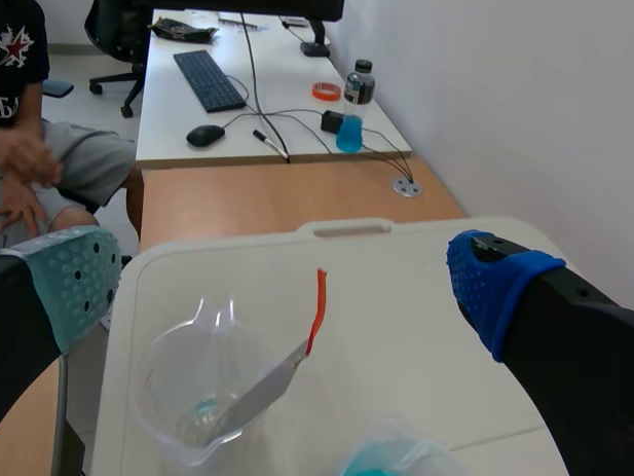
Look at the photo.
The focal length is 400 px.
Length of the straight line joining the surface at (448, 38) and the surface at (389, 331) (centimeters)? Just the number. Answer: 78.4
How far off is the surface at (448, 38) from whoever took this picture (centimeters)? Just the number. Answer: 91.1
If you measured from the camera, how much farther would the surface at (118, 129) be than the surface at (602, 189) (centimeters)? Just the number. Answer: 153.1
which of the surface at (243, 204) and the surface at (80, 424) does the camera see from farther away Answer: surface at (80, 424)
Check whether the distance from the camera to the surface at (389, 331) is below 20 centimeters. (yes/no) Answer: No.
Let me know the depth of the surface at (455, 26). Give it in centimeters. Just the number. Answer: 88.3
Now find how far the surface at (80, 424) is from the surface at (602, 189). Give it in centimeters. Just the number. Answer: 139.4
